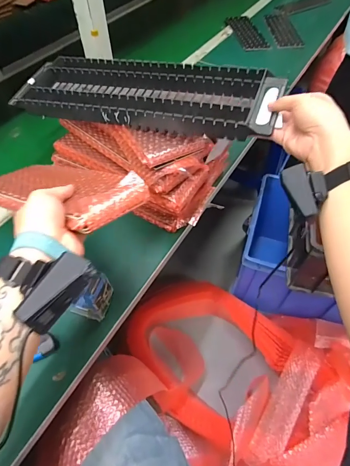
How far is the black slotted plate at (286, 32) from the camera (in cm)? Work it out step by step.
Opposite edges: (273, 13), (292, 48)
Actual span ≈ 14.6 cm
Span in pixels = √((292 − 273)² + (48 − 13)²) = 40 px
Focal length ≈ 310 px
Distance from the camera = focal length × actual span ÷ span in pixels = 310 × 14.6 ÷ 40 = 113.2 cm
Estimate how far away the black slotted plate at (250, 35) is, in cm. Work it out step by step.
Opposite edges: (225, 19), (270, 47)
Actual span ≈ 18.9 cm
Span in pixels = √((270 − 225)² + (47 − 19)²) = 53 px
Distance from the camera = focal length × actual span ÷ span in pixels = 310 × 18.9 ÷ 53 = 110.5 cm
